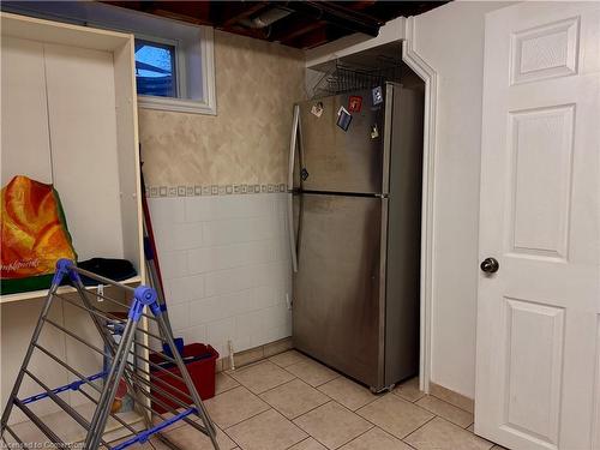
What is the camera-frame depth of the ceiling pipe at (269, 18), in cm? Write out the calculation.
Opposite edges: (246, 26), (290, 9)
Actual size parallel to the image plane ~ 28.5 cm
Size in pixels = sqrt((290 - 246)**2 + (26 - 9)**2) = 47 px
Focal length ~ 420 px
Depth = focal length * actual size / size in pixels = 420 * 28.5 / 47 = 254.7 cm
